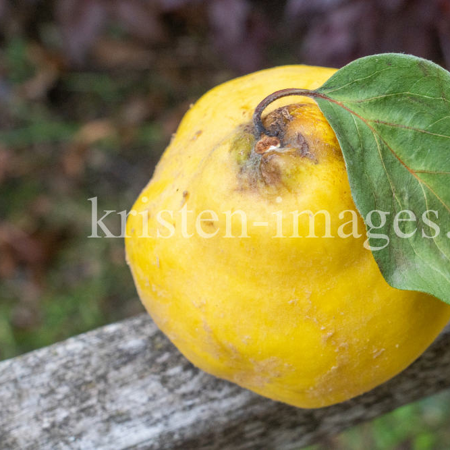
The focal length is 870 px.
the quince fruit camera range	22 centimeters
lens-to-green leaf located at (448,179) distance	21 centimeters
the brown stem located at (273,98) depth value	22 centimeters
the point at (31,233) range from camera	51 centimeters
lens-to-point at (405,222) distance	22 centimeters
